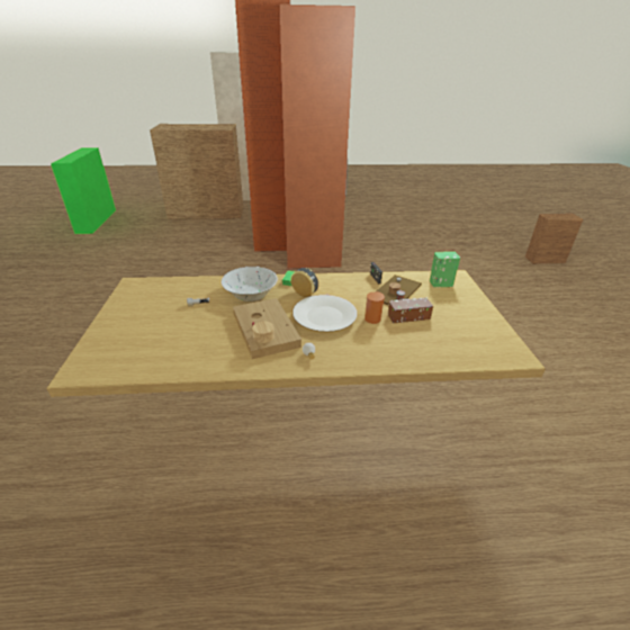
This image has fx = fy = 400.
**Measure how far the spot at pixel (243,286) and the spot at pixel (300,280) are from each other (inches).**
~8 in

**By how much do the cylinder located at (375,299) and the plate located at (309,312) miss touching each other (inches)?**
~1 in

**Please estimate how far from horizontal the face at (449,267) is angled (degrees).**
~90°

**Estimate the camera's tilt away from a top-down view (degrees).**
~56°

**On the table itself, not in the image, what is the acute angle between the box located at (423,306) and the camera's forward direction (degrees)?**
~79°

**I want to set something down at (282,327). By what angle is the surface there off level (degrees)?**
~0°

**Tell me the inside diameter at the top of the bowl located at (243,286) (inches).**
~6 in

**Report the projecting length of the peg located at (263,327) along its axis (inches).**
~1 in

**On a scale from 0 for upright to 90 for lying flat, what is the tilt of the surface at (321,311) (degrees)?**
~88°

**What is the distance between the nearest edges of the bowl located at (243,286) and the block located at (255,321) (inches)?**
~1 in

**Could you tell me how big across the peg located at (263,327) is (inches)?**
~2 in

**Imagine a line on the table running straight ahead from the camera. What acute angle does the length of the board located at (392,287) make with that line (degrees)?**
~35°

